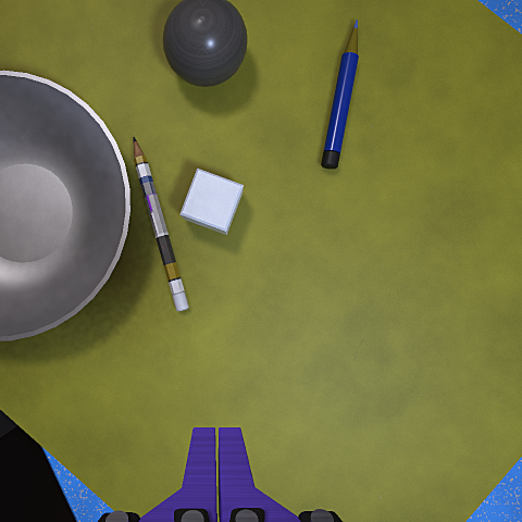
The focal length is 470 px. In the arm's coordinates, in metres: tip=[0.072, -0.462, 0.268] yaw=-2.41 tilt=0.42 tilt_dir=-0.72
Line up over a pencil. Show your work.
Pencil: at (160, 228)
Spot straight below the gripper: (227, 342)
Offset right in the image ~ -0.047 m
Offset up in the image ~ 0.081 m
Image right, in the arm's axes = (cos(yaw), sin(yaw)) = (cos(-2.41), sin(-2.41)) = (-0.744, -0.668)
Image up, in the arm's axes = (-sin(yaw), cos(yaw)) = (0.668, -0.744)
Move = offset right * image right + offset up * image up = -0.047 * (-0.744, -0.668) + 0.081 * (0.668, -0.744) = (0.089, -0.029) m
New position = tip + move = (0.072, -0.462) + (0.089, -0.029) = (0.161, -0.491) m
Distance to move = sqrt(0.089**2 + (-0.029)**2) = 0.094 m
Already lined up (within 0.02 m)? 0.094 >= 0.02, so no
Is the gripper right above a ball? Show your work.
Ball: at (204, 41)
Spot straight below the gripper: (227, 342)
Offset right in the image ~ -0.012 m
Offset up in the image ~ 0.193 m
Image right, in the arm's axes = (cos(yaw), sin(yaw)) = (cos(-2.41), sin(-2.41)) = (-0.744, -0.668)
Image up, in the arm's axes = (-sin(yaw), cos(yaw)) = (0.668, -0.744)
Move = offset right * image right + offset up * image up = -0.012 * (-0.744, -0.668) + 0.193 * (0.668, -0.744) = (0.138, -0.136) m
New position = tip + move = (0.072, -0.462) + (0.138, -0.136) = (0.210, -0.598) m
Distance to move = sqrt(0.138**2 + (-0.136)**2) = 0.194 m
Lined up (within 0.02 m)? 0.194 >= 0.02, so no
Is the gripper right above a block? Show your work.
Block: at (212, 201)
Spot straight below the gripper: (227, 342)
Offset right in the image ~ -0.009 m
Offset up in the image ~ 0.097 m
Image right, in the arm's axes = (cos(yaw), sin(yaw)) = (cos(-2.41), sin(-2.41)) = (-0.744, -0.668)
Image up, in the arm's axes = (-sin(yaw), cos(yaw)) = (0.668, -0.744)
Move = offset right * image right + offset up * image up = -0.009 * (-0.744, -0.668) + 0.097 * (0.668, -0.744) = (0.071, -0.066) m
New position = tip + move = (0.072, -0.462) + (0.071, -0.066) = (0.143, -0.528) m
Distance to move = sqrt(0.071**2 + (-0.066)**2) = 0.097 m
Lined up (within 0.02 m)? 0.097 >= 0.02, so no
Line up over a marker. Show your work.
Marker: at (340, 102)
Spot straight below the gripper: (227, 342)
Offset right in the image ~ 0.079 m
Offset up in the image ~ 0.168 m
Image right, in the arm's axes = (cos(yaw), sin(yaw)) = (cos(-2.41), sin(-2.41)) = (-0.744, -0.668)
Image up, in the arm's axes = (-sin(yaw), cos(yaw)) = (0.668, -0.744)
Move = offset right * image right + offset up * image up = 0.079 * (-0.744, -0.668) + 0.168 * (0.668, -0.744) = (0.053, -0.178) m
New position = tip + move = (0.072, -0.462) + (0.053, -0.178) = (0.125, -0.640) m
Distance to move = sqrt(0.053**2 + (-0.178)**2) = 0.186 m
Already lined up (within 0.02 m)? 0.186 >= 0.02, so no
